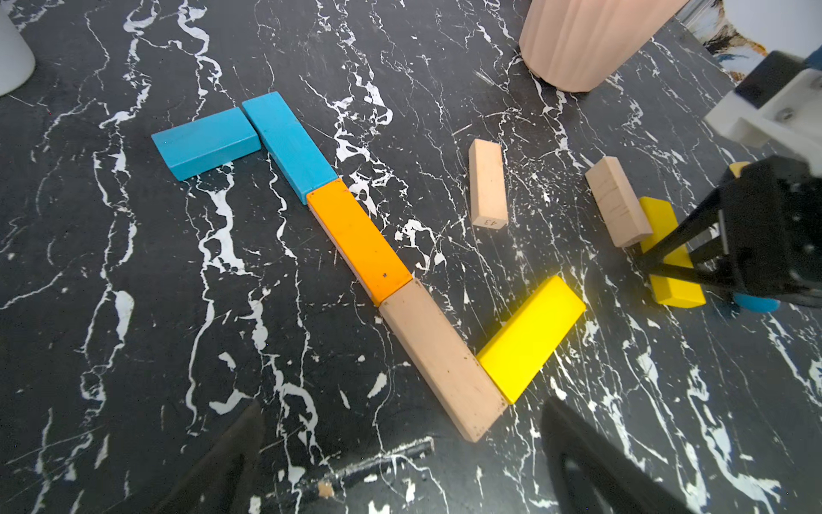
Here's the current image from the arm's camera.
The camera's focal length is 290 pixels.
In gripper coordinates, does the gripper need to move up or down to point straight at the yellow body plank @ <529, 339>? down
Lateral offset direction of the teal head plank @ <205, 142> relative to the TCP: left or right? left
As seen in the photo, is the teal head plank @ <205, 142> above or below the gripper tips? above
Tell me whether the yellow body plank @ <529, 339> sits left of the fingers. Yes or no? no
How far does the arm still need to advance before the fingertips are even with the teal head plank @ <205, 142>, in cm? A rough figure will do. approximately 15 centimetres
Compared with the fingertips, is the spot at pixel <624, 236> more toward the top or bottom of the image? top
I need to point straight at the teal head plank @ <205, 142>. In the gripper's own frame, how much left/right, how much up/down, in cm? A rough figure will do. left: 14 centimetres and up: 6 centimetres
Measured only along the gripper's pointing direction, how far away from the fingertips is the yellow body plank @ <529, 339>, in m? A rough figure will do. approximately 0.08 metres
